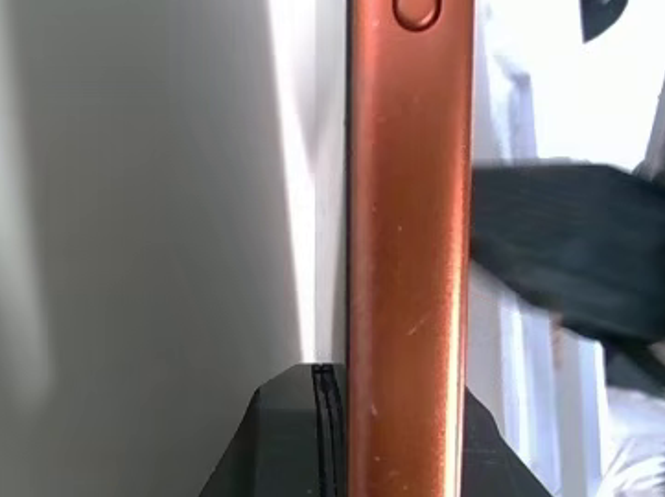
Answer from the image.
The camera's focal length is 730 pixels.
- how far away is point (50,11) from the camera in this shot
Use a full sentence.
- Point (50,11) is at a depth of 3.5 inches.
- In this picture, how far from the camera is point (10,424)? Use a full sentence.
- The distance from the camera to point (10,424) is 2.9 inches.
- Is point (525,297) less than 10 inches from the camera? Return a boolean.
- true
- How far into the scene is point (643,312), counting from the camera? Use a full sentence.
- From the viewpoint of this photo, point (643,312) is 5.9 inches away.
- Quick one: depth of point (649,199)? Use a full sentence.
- The camera is separated from point (649,199) by 5.8 inches.
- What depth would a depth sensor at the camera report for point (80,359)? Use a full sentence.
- In this image, the depth of point (80,359) is roughly 3.3 inches.
